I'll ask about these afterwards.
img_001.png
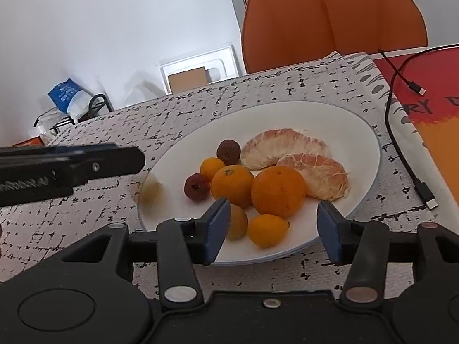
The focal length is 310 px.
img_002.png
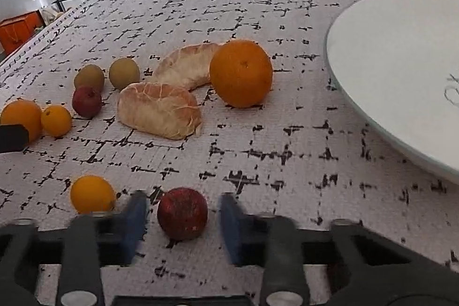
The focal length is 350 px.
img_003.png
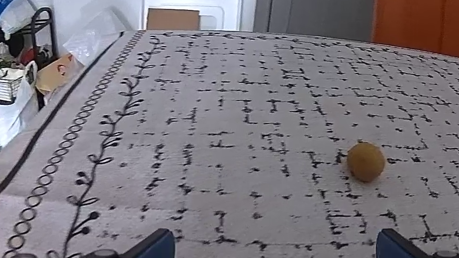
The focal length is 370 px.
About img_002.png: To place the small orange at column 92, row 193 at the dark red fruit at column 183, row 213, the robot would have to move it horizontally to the right in the image.
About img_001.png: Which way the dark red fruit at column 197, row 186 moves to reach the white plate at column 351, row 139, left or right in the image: right.
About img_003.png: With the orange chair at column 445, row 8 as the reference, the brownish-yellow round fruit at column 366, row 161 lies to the left in the picture.
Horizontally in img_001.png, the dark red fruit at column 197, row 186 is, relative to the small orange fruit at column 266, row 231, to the left.
